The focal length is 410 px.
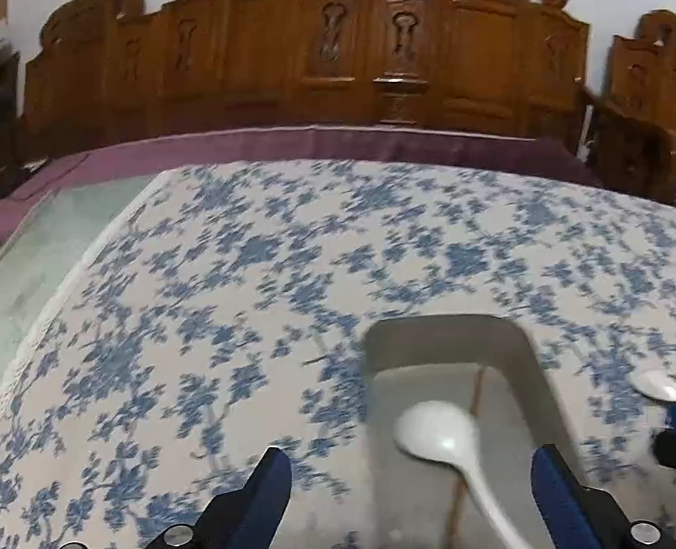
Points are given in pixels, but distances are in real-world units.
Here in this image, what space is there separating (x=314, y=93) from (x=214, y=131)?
33.2cm

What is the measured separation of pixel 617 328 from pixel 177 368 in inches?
16.61

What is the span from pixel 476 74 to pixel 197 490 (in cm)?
128.5

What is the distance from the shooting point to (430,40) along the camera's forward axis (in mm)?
1105

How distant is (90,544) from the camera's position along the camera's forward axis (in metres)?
0.198

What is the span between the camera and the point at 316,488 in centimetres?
23.8

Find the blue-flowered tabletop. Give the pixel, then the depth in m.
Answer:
(201, 307), 0.383 m

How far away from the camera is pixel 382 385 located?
0.981 ft

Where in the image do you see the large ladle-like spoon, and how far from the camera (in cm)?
[467,467], 22.9 cm

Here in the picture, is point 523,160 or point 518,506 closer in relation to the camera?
point 518,506

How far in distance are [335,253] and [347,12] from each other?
3.379 feet

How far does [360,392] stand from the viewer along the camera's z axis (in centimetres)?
29.8

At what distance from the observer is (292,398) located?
11.67 inches

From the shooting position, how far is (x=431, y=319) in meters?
0.286

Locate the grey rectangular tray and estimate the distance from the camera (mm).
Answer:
(533, 374), 257 mm

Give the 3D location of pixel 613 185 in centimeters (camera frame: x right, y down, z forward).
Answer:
(69.9, -26.6, 88.3)

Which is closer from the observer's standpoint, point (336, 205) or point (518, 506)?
point (518, 506)

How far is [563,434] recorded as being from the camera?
21.2cm

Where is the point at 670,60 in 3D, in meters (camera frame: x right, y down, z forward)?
(1.101, -0.857, 0.957)

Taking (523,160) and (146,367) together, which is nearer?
(146,367)
